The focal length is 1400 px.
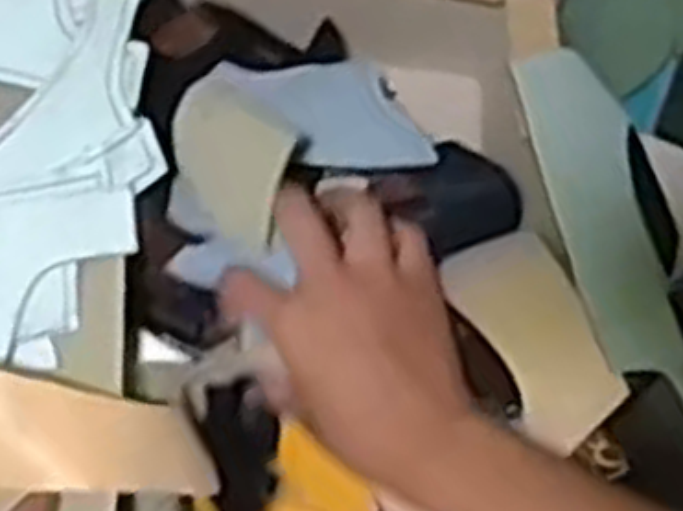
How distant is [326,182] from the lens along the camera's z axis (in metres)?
0.645

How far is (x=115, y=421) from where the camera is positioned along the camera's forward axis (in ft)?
1.783

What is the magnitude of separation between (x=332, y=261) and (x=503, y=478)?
0.372 ft

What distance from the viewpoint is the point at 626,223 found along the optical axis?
1.917ft

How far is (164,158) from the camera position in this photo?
56.2cm

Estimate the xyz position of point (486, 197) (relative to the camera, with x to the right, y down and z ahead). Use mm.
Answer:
(65, -26, 644)

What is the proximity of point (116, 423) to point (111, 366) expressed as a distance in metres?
0.030

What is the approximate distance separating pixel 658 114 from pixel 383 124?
1.028ft

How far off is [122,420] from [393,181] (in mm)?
172

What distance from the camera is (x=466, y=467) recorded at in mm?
534

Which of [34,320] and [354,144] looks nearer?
[34,320]

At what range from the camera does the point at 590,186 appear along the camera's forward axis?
574 mm

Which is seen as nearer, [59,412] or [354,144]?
[59,412]

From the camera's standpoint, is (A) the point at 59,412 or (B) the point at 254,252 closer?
(A) the point at 59,412

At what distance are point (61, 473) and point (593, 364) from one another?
0.693 feet

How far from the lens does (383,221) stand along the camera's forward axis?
0.594 meters

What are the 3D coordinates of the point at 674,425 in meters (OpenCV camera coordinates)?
(0.359, 0.185, 1.552)

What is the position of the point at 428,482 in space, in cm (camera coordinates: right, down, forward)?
(3.3, 8.7, 53.8)

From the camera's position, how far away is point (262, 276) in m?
0.600

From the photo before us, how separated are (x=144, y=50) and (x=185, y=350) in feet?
0.447

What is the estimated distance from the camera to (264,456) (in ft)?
2.094
